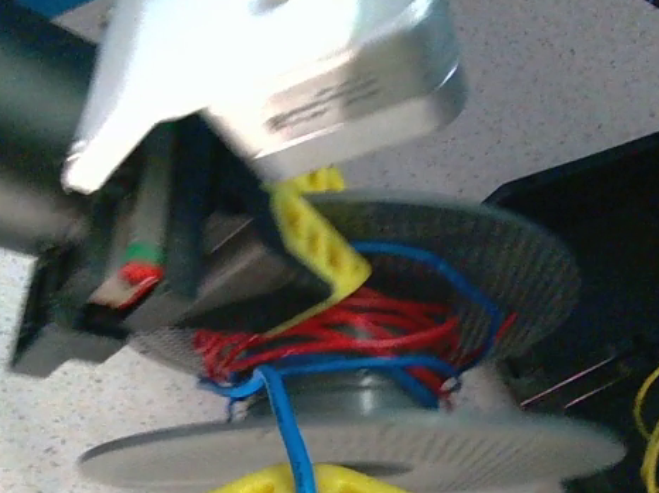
Distance between the spot at pixel (x=437, y=324) and the spot at pixel (x=430, y=161) please
(in inches) Just the number.
10.6
between the spot at pixel (x=255, y=264) and the spot at pixel (x=430, y=161) which is further from camera
spot at pixel (x=430, y=161)
Need depth of the spot at pixel (x=96, y=198) from the camera. (in inches) Just the number.
4.7
What's the depth of the spot at pixel (x=231, y=283) in this frame in inches? Just the number.
5.7
What distance is the spot at pixel (x=31, y=223) from the camera at in inches? Just the number.
4.9
